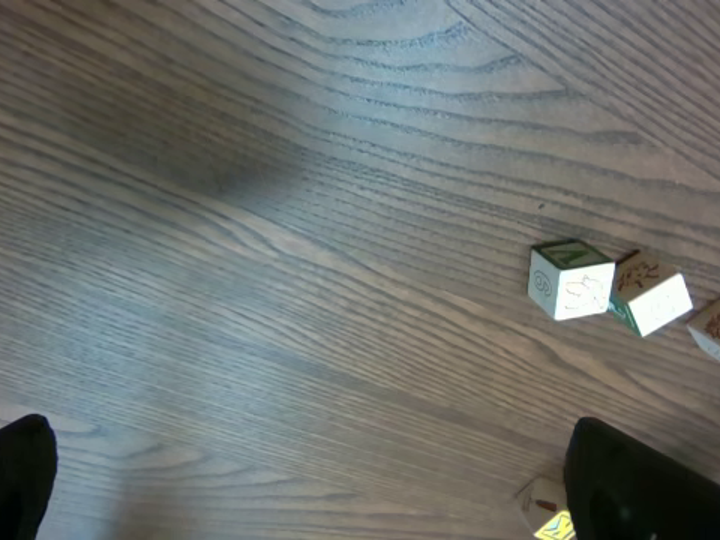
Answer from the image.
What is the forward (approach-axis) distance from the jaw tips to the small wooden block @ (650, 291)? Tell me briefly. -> Close to 6.1 in.
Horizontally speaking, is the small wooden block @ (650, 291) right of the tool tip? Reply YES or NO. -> YES
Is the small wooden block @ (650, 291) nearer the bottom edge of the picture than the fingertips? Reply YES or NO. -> NO.
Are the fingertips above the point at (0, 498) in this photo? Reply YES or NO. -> YES.
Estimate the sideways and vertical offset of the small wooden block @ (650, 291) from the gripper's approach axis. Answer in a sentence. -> Go 7.3 in right and 2.0 in down.
